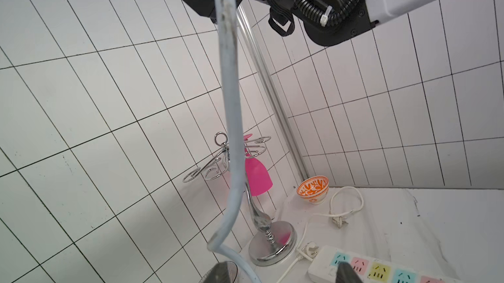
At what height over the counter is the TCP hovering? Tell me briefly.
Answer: I'd estimate 331 mm.
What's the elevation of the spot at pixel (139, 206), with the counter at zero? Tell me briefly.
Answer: It's 266 mm up.
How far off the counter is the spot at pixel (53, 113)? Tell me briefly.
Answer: Its height is 506 mm.
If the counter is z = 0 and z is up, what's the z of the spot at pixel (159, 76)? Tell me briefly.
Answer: Its height is 515 mm.
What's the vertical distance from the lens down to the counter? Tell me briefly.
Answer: The camera is at 402 mm.
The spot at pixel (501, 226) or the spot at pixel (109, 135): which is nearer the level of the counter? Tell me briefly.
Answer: It's the spot at pixel (501, 226).
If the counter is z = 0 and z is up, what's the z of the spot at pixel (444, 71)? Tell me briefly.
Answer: Its height is 257 mm.
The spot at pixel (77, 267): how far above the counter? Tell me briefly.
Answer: Its height is 236 mm.
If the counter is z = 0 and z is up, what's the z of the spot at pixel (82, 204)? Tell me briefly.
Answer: Its height is 334 mm.
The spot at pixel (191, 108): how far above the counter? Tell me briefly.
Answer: It's 414 mm up.
